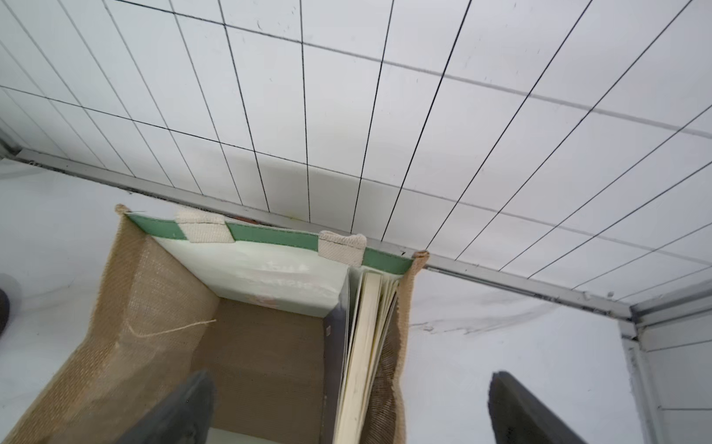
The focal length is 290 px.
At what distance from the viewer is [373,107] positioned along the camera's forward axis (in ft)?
1.048

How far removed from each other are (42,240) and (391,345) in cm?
57.8

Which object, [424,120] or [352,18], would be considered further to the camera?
[424,120]

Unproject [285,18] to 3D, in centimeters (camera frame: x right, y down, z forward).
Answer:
(-6.4, -17.4, 26.6)

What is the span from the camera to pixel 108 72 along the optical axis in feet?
1.178

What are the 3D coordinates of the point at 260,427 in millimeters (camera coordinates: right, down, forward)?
(-119, 236, 362)

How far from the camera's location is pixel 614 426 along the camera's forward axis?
16.55 inches

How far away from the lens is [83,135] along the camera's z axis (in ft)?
1.552

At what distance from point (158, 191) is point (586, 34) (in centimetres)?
62.7

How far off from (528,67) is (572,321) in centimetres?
41.7

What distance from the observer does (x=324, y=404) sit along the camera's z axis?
1.248 ft

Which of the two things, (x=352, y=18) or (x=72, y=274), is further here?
(x=72, y=274)

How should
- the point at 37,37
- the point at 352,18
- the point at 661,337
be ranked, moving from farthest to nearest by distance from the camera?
1. the point at 661,337
2. the point at 37,37
3. the point at 352,18

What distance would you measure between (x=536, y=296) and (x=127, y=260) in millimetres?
575

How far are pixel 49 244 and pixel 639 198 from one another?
820mm

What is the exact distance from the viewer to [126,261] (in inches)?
9.43

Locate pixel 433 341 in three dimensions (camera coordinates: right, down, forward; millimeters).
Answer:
(117, 169, 449)

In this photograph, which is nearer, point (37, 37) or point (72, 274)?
point (37, 37)

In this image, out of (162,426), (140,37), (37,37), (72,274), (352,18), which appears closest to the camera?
(162,426)

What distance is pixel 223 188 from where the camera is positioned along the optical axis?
0.507 m

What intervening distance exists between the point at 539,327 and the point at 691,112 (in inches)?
12.99

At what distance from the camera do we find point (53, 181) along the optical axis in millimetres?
511

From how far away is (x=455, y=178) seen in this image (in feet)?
1.230
